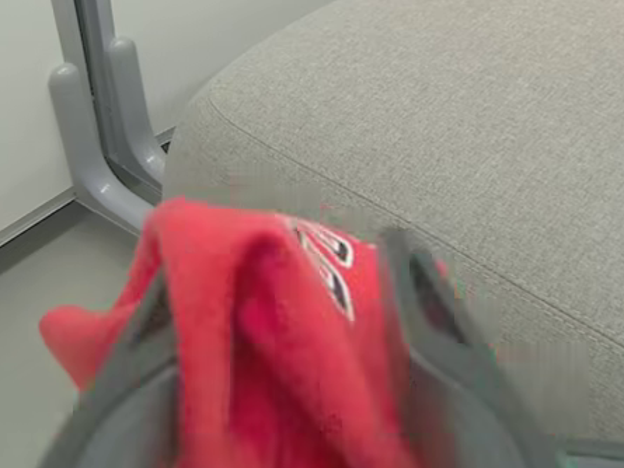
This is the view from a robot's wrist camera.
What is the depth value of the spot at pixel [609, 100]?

49 centimetres

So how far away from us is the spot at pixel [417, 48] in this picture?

55 centimetres

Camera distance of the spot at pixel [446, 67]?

52 centimetres

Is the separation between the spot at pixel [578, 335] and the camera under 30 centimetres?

no

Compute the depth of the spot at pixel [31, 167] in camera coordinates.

77 centimetres

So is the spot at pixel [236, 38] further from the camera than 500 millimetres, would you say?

yes

